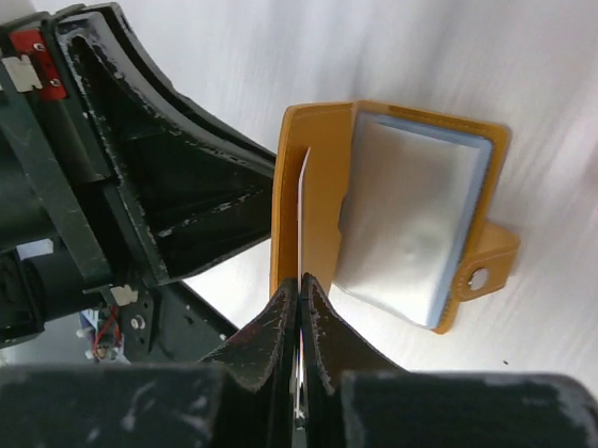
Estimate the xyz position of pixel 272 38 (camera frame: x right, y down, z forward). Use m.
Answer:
(-0.015, -0.109, 0.247)

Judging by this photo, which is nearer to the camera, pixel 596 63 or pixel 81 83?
pixel 81 83

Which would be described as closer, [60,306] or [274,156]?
[274,156]

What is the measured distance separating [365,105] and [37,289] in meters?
0.325

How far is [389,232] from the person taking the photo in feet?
0.684

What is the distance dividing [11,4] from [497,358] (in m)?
0.235

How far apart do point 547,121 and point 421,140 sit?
52 millimetres

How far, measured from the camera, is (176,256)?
17.4 centimetres

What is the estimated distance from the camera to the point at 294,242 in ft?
0.539

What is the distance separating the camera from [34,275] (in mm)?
369

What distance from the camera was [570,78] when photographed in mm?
157

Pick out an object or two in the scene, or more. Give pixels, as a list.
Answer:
- clear window [413, 220]

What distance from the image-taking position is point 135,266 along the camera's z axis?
0.165 metres

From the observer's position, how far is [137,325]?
394 mm

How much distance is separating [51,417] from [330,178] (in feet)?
0.514

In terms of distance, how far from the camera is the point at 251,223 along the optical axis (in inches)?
7.29

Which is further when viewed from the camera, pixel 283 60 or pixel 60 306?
pixel 60 306

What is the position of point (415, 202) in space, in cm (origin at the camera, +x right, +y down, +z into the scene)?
(5.6, -1.0, 19.8)
